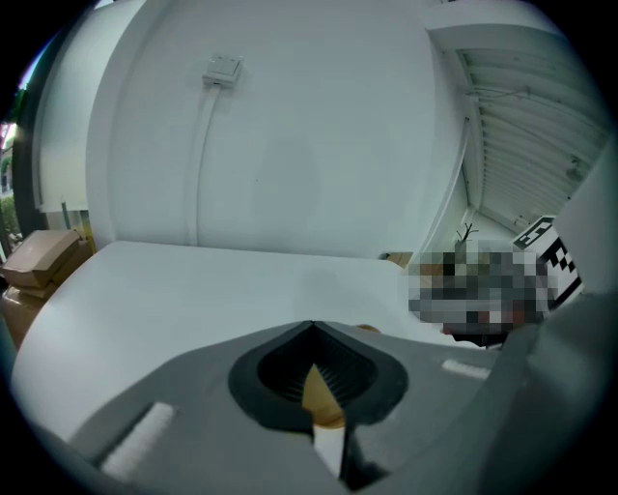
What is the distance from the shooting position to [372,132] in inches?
18.38

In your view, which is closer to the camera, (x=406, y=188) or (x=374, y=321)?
(x=374, y=321)

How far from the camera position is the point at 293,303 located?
0.982ft

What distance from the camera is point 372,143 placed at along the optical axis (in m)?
0.49

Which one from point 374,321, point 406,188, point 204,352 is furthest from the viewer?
point 406,188

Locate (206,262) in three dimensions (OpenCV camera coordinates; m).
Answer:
(-0.263, 0.030, 0.319)

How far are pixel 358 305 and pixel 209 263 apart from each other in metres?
0.39

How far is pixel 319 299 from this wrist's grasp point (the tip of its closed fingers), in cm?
23.1

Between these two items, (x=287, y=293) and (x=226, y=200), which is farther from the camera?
(x=226, y=200)

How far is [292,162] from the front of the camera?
41.2cm

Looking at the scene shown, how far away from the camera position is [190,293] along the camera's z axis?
22.9 centimetres

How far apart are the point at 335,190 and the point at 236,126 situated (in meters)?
0.39

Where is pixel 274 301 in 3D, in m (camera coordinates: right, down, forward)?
(-0.075, 0.106, 0.288)

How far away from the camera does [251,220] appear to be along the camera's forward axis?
17.49 inches

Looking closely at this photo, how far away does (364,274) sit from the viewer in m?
0.51

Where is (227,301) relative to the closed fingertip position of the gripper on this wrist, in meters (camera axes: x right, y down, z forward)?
(-0.168, 0.044, 0.138)

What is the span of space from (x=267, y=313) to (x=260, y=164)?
39.3 cm

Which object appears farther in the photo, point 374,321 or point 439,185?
point 439,185

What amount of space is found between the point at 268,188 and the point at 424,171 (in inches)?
39.90

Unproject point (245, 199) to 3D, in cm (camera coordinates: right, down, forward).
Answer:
(-19.7, -15.4, 40.5)

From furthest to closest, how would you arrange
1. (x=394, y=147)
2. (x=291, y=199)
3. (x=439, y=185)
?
1. (x=439, y=185)
2. (x=394, y=147)
3. (x=291, y=199)

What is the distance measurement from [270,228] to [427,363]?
1.641 ft

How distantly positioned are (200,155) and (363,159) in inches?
22.26

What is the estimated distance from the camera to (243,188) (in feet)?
1.27

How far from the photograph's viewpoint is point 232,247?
45.2 centimetres

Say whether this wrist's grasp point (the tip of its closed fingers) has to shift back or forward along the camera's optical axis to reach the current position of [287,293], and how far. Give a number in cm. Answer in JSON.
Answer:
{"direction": "forward", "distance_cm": 21.1}

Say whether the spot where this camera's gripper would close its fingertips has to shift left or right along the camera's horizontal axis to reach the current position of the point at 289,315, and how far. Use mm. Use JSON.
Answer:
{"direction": "left", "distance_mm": 50}
